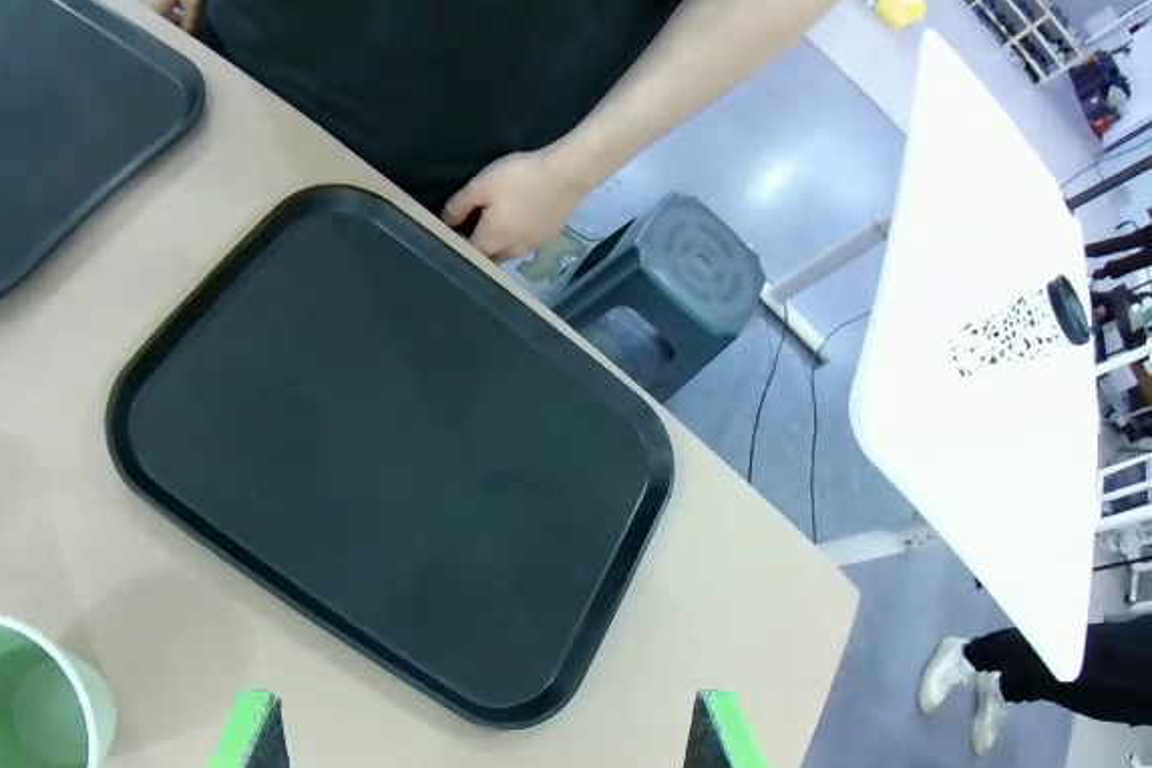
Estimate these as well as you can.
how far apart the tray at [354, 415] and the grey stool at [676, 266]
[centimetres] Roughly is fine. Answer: 93 centimetres
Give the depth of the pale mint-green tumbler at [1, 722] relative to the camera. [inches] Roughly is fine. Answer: Roughly 12 inches from the viewpoint.
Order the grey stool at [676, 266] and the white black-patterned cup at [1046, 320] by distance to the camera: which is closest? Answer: That would be the white black-patterned cup.
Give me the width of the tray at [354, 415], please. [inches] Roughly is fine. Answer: It's about 14 inches across.
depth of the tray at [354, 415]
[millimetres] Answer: 450 millimetres, roughly.
